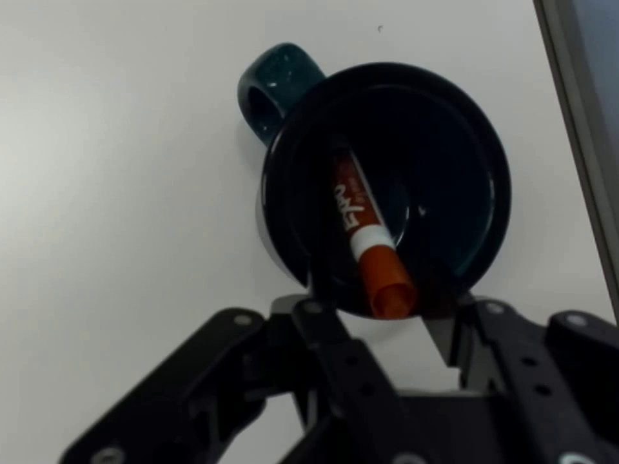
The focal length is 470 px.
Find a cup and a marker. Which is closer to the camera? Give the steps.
Cup: pixel (416, 127), depth ≈ 22.1 cm
Marker: pixel (384, 276), depth ≈ 17.4 cm
Depths: 17.4 < 22.1
Closer to the camera: marker
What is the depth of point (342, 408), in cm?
8.3
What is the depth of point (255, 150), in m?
0.274
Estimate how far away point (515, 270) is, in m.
0.295
